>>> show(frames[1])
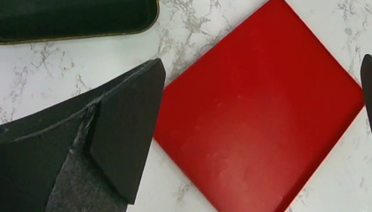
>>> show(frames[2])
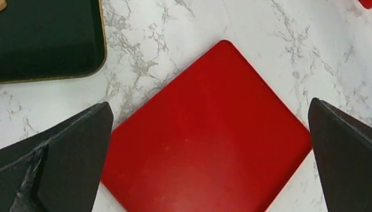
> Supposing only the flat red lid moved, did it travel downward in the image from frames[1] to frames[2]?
yes
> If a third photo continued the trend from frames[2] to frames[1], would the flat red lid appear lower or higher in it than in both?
higher
